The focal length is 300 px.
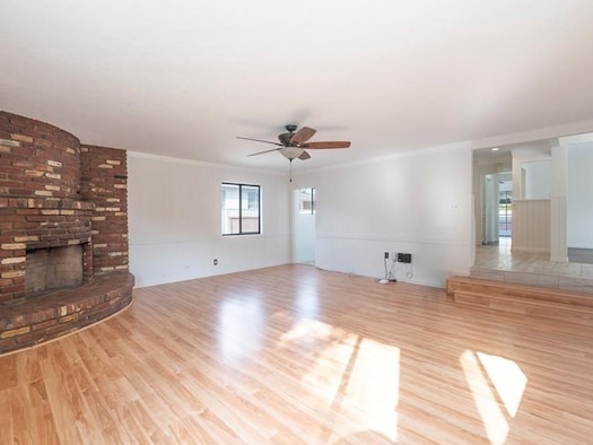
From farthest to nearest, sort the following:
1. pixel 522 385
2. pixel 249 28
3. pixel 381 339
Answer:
1. pixel 381 339
2. pixel 522 385
3. pixel 249 28

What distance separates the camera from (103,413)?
6.18ft

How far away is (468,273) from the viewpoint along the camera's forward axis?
209 inches

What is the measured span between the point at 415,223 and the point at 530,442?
14.5 ft

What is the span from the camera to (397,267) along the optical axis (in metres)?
6.27

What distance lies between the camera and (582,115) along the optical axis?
13.3 ft

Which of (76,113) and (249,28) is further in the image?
(76,113)

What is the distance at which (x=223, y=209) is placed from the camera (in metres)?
6.81

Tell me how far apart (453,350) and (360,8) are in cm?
300

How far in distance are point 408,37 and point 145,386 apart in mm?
3160

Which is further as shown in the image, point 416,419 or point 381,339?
point 381,339

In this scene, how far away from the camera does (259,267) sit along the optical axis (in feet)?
24.6

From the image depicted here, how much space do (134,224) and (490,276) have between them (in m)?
6.08

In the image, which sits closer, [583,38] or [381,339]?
[583,38]

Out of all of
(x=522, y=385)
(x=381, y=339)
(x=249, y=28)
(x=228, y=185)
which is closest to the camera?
(x=249, y=28)

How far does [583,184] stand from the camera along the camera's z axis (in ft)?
25.2

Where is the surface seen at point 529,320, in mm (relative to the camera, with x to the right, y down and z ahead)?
(2910, 1240, 4064)

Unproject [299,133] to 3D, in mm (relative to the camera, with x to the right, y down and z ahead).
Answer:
(19, -1026, 3530)

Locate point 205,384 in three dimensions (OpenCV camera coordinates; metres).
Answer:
(-0.73, 1.28, 2.29)

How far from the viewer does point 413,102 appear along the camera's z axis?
3.31 metres

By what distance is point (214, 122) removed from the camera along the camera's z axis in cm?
371

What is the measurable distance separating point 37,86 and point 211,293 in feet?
11.8

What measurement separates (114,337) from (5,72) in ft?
8.74
